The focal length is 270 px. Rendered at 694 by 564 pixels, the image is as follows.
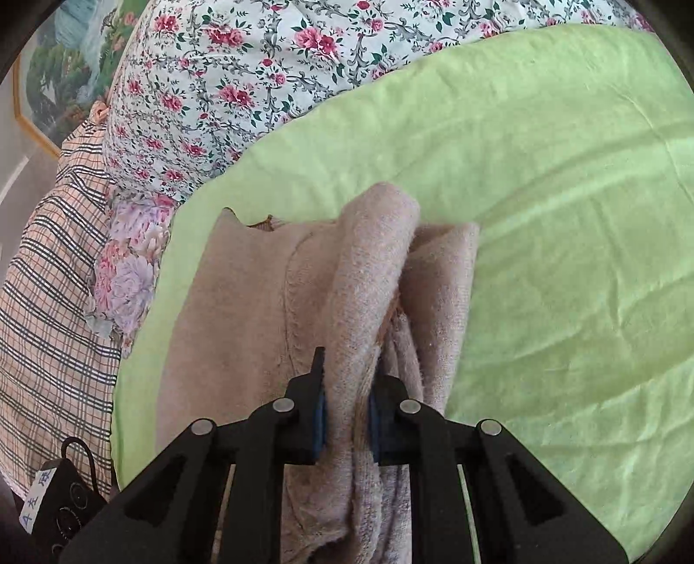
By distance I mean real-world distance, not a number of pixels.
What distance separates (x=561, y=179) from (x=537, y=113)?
6.3cm

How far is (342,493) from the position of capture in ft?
0.262

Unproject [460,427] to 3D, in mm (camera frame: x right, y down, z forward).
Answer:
(38, 45, 72)

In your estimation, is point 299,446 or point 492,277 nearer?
point 299,446

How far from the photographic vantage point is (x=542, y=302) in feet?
0.332

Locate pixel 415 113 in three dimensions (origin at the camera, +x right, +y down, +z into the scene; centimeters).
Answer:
(6.1, -15.0, 19.1)

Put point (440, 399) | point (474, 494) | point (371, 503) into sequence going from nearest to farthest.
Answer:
point (474, 494) < point (371, 503) < point (440, 399)

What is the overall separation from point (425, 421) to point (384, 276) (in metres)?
0.057

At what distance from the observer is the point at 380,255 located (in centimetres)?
10.6

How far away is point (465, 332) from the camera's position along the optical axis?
0.407 ft

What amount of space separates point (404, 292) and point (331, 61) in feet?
0.915

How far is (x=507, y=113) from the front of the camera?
0.448 feet

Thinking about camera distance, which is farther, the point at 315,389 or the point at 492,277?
the point at 492,277

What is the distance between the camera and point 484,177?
142mm

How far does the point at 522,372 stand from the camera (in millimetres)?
96

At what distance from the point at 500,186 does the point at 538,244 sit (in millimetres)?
45

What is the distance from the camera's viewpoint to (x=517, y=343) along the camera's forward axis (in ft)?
0.338

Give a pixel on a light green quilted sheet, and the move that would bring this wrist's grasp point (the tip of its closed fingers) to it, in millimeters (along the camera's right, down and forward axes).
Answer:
(541,182), offset (113, -96, -15)
